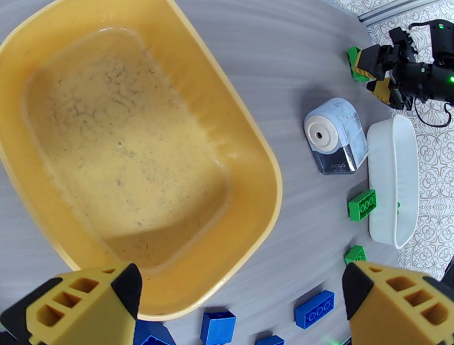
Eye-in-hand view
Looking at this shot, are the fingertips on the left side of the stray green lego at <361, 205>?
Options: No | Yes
Yes
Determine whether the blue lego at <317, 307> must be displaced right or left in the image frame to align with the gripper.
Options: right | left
left
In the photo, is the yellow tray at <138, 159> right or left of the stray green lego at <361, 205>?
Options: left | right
left
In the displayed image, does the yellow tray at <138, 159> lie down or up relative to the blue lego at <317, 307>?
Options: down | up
up
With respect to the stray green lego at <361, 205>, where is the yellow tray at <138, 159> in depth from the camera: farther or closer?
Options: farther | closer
closer
